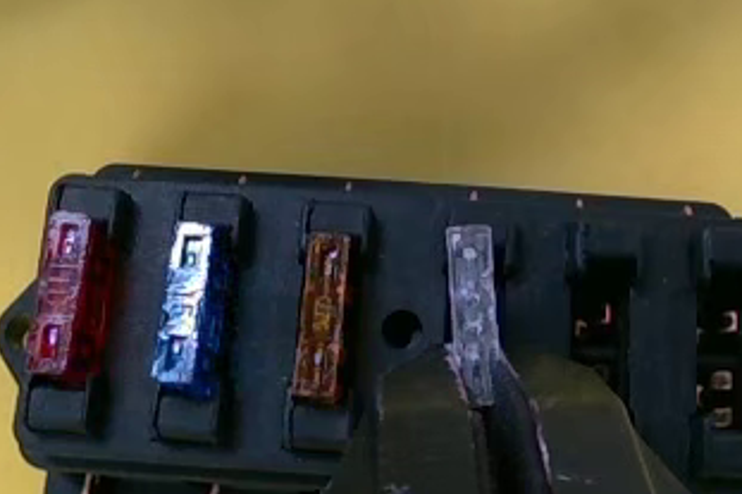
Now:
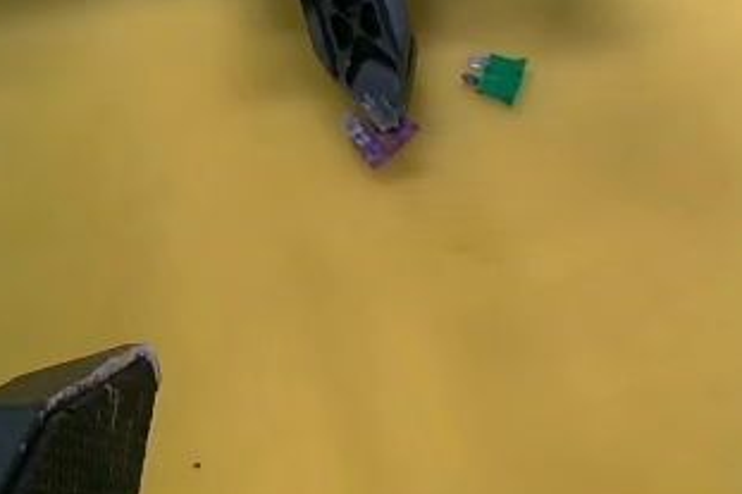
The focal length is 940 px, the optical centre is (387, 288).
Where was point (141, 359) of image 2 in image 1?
on the gripper
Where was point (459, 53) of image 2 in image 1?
out of view
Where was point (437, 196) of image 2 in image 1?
out of view
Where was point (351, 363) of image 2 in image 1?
out of view
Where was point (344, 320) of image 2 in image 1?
out of view
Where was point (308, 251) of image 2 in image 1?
out of view
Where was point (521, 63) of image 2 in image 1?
out of view
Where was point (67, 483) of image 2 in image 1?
on the gripper
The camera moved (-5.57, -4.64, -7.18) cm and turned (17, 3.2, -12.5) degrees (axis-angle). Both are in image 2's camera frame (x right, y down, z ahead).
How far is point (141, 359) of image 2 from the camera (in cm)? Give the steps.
Same point in image 1: it moves with the camera, so can't triangulate
Depth ≈ 10.4 cm
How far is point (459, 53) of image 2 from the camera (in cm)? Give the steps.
Same point in image 1: out of view, so can't triangulate
Depth ≈ 29.5 cm
